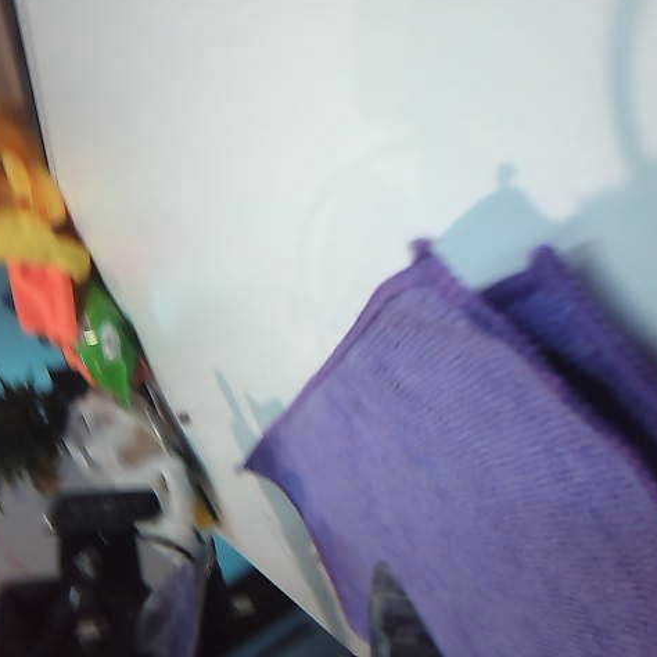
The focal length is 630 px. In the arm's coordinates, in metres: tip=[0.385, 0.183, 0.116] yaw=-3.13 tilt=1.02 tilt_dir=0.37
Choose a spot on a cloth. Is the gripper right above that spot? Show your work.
Cloth: at (437, 455)
Going straight down, the gripper lands at: (615, 367)
Error right in the picture ≈ -0.037 m
Error up in the picture ≈ -0.089 m
Picture right, in the arm's axes = (cos(yaw), sin(yaw)) = (cos(-3.13), sin(-3.13)) = (-1.000, -0.012)
Picture up, in the arm's axes = (-sin(yaw), cos(yaw)) = (0.012, -1.000)
Move = error right · picture right + error up · picture up = -0.037 · (-1.000, -0.012) + (-0.089) · (0.012, -1.000) = (0.036, 0.089) m
Target = tip + move = (0.385, 0.183) + (0.036, 0.089) = (0.421, 0.272) m
Distance to move = √(0.036² + 0.089²) = 0.096 m
Lined up (within 0.02 m)? 0.096 ≥ 0.02, so no
